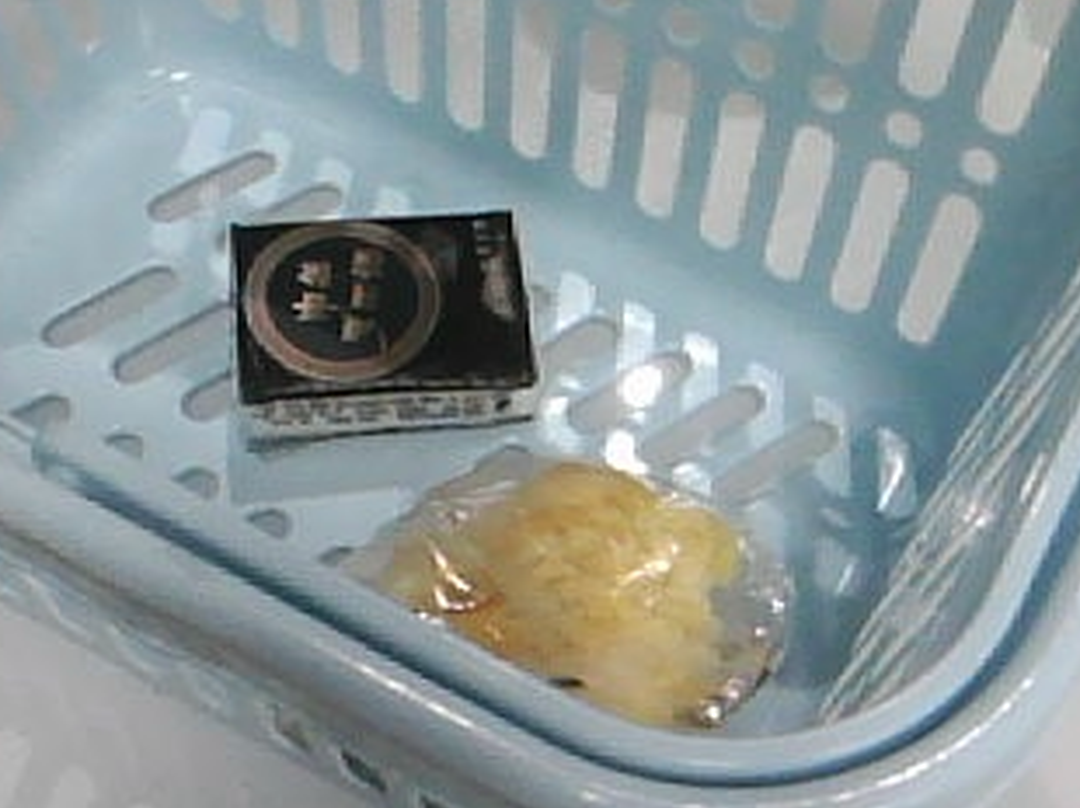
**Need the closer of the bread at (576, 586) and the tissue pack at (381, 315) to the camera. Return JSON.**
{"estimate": "bread"}

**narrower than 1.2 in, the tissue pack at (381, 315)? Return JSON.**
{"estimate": false}

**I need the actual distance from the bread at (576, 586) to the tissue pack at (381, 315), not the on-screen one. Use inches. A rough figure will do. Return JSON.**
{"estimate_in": 4}

